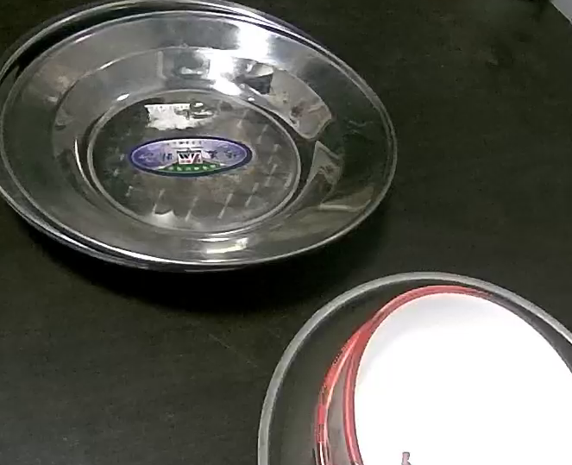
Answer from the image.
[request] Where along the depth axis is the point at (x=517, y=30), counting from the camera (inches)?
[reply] ~17 in.
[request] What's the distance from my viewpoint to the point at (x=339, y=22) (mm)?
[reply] ~378 mm.
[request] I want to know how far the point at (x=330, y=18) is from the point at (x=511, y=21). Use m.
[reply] ~0.16 m.
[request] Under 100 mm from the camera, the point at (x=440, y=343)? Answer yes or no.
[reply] No.
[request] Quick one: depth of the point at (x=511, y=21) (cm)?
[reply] ~45 cm.
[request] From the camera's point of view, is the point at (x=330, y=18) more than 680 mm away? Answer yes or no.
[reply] No.
